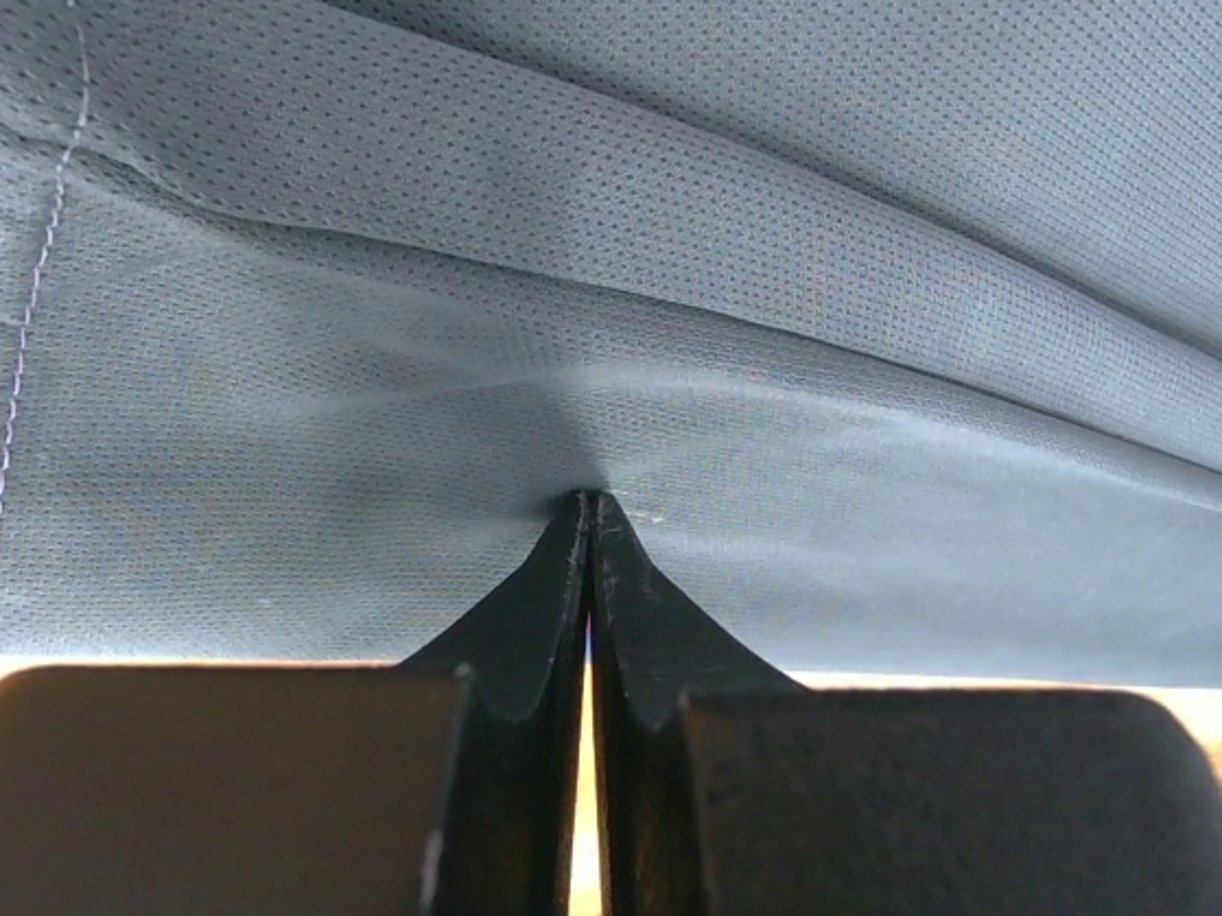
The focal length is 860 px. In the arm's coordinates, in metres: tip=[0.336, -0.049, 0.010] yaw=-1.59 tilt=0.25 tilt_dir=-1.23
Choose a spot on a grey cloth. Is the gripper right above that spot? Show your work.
Grey cloth: at (820, 215)
Spot straight below the gripper: (587, 514)
Offset right in the picture ≈ 0.030 m
Offset up in the picture ≈ 0.060 m
Picture right, in the arm's axes = (cos(yaw), sin(yaw)) = (cos(-1.59), sin(-1.59)) = (-0.019, -1.000)
Picture up, in the arm's axes = (-sin(yaw), cos(yaw)) = (1.000, -0.019)
Move = offset right × picture right + offset up × picture up = 0.030 × (-0.019, -1.000) + 0.060 × (1.000, -0.019) = (0.059, -0.031) m
Target = tip + move = (0.336, -0.049) + (0.059, -0.031) = (0.395, -0.080) m
Distance to move = √(0.059² + (-0.031)²) = 0.067 m
Lined up (within 0.02 m)? 0.067 ≥ 0.02, so no
